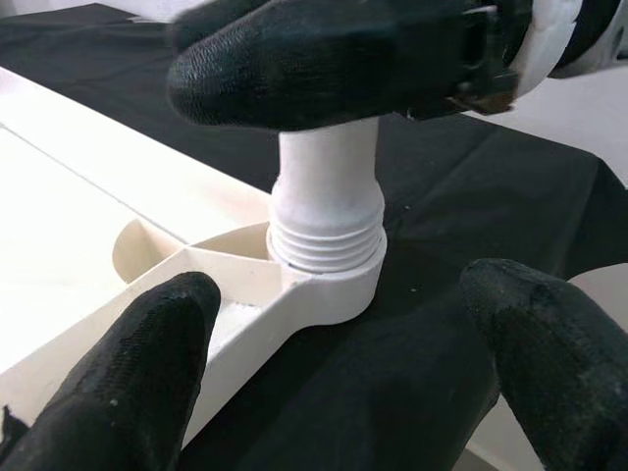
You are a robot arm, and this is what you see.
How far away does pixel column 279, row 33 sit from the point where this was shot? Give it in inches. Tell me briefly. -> Looks like 2.9 in.
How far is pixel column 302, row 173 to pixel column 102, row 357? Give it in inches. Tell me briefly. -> Best guess: 5.0 in.
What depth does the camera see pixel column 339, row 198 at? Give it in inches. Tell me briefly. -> It's roughly 7.3 in from the lens.
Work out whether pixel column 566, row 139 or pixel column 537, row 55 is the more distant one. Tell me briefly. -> Pixel column 566, row 139 lies farther out.
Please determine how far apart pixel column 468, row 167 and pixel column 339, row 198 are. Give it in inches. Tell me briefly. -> roughly 8.8 in
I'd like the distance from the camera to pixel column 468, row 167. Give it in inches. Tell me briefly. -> Roughly 14.3 in.
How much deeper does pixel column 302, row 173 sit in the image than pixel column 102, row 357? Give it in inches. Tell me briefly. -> About 4.5 in further away.
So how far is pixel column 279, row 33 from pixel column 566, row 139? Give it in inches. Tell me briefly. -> It's about 16.7 in.
